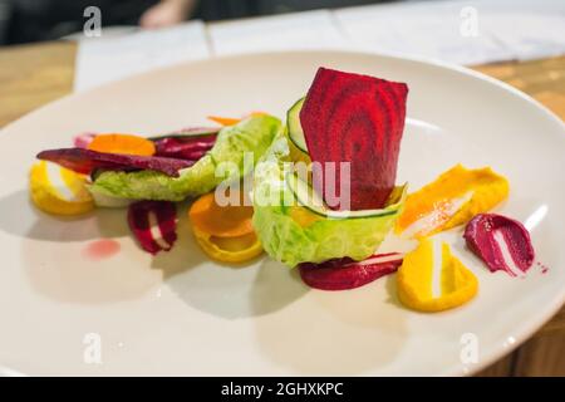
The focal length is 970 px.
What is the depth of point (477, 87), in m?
0.525
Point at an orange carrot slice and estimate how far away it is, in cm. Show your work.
Pixel: (122, 145)
Opposite edges: (91, 142), (153, 147)
Size in pixels = sqrt((153 - 91)^2 + (147 - 142)^2) = 62 px
Real size ≈ 3.3 cm
Depth = focal length * real size / size in pixels = 970 * 3.3 / 62 = 51.6 cm
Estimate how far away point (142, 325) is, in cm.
41.1
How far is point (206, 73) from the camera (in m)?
0.588
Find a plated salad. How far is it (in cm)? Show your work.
Pixel: (298, 192)
Opposite edges: (38, 158), (524, 226)
Size in pixels = sqrt((524 - 38)^2 + (226 - 158)^2) = 491 px
Real size ≈ 21.6 cm
Depth = focal length * real size / size in pixels = 970 * 21.6 / 491 = 42.7 cm
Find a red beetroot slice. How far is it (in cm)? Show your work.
Pixel: (112, 161)
Opposite edges: (37, 156), (193, 163)
Size in pixels = sqrt((193 - 37)^2 + (163 - 156)^2) = 156 px
Real size ≈ 7.5 cm
Depth = focal length * real size / size in pixels = 970 * 7.5 / 156 = 46.6 cm
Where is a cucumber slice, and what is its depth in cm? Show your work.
Pixel: (327, 212)
Opposite edges: (289, 189), (398, 210)
Size in pixels = sqrt((398 - 289)^2 + (210 - 189)^2) = 111 px
Real size ≈ 4.7 cm
Depth = focal length * real size / size in pixels = 970 * 4.7 / 111 = 41.1 cm
